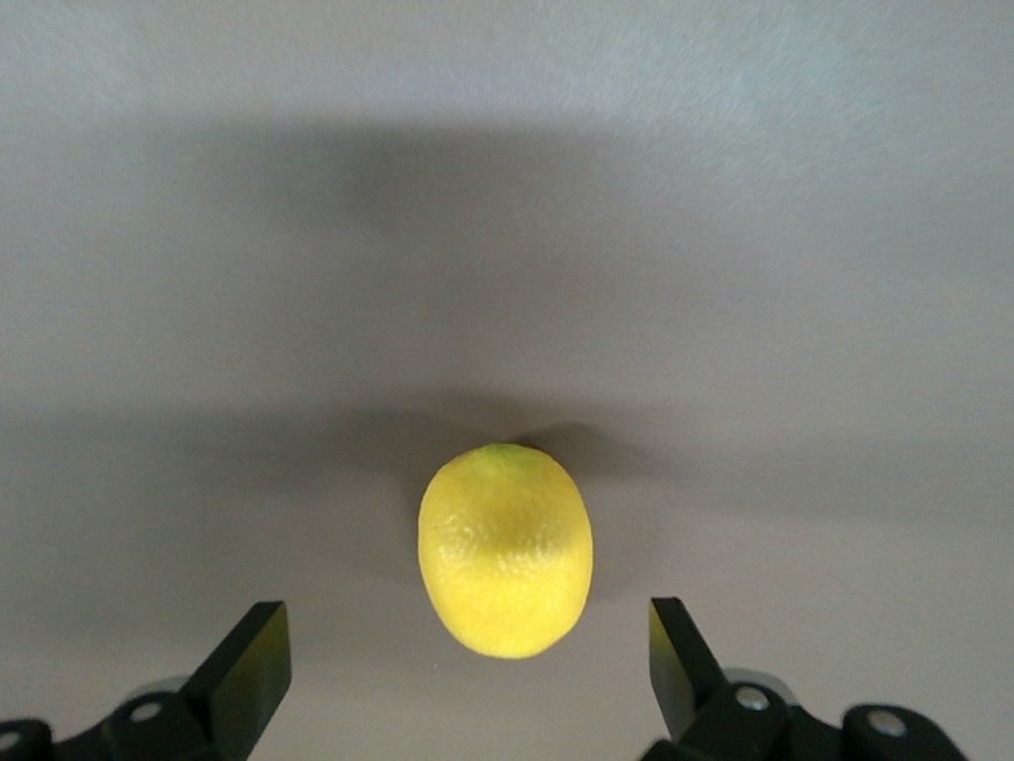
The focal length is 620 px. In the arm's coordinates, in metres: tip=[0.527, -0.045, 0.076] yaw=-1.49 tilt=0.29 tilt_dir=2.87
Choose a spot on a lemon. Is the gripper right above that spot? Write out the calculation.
Lemon: pixel (504, 530)
Spot straight below the gripper: (485, 536)
Offset right in the picture ≈ 0.006 m
Offset up in the picture ≈ 0.002 m
Picture right, in the arm's axes = (cos(yaw), sin(yaw)) = (cos(-1.49), sin(-1.49)) = (0.081, -0.997)
Picture up, in the arm's axes = (-sin(yaw), cos(yaw)) = (0.997, 0.081)
Move = offset right × picture right + offset up × picture up = 0.006 × (0.081, -0.997) + 0.002 × (0.997, 0.081) = (0.002, -0.006) m
New position = tip + move = (0.527, -0.045) + (0.002, -0.006) = (0.529, -0.051) m
Length of the move = √(0.002² + (-0.006)²) = 0.006 m
Lined up (within 0.02 m)? 0.006 < 0.02, so yes
